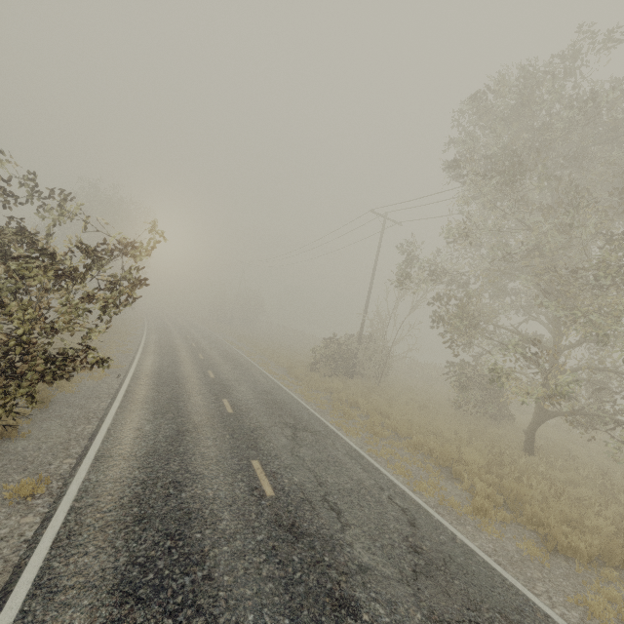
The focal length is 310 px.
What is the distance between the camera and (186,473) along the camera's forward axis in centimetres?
688

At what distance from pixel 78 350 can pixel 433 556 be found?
25.1 ft

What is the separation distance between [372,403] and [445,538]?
9.23 m

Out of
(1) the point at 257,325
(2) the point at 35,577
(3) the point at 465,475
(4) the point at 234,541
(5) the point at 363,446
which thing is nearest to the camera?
(2) the point at 35,577

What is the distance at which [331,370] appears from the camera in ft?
77.2

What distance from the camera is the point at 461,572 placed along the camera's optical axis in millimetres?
5352

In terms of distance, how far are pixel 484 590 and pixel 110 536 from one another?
6.03 m

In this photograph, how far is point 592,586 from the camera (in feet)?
18.9

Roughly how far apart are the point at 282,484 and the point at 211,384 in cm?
826

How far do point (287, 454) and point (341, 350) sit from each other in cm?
1396

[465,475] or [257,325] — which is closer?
[465,475]

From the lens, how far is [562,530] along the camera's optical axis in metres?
7.16

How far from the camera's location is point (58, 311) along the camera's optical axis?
17.3 ft

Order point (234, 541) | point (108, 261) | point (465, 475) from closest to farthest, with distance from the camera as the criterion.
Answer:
point (234, 541) → point (108, 261) → point (465, 475)

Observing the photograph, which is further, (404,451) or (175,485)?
(404,451)

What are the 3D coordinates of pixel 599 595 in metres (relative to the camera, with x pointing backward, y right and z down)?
(-5.67, 5.22, 5.15)

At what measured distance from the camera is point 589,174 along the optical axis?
10500 millimetres

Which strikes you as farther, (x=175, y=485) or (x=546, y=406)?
(x=546, y=406)

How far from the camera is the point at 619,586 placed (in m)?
5.97

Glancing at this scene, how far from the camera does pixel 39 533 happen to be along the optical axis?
485cm

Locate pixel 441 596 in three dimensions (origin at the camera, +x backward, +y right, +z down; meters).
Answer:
(-4.75, 1.97, 4.33)

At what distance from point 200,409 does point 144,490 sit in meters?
4.80

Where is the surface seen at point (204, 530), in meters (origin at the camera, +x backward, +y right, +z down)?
(-5.25, -1.81, 3.69)
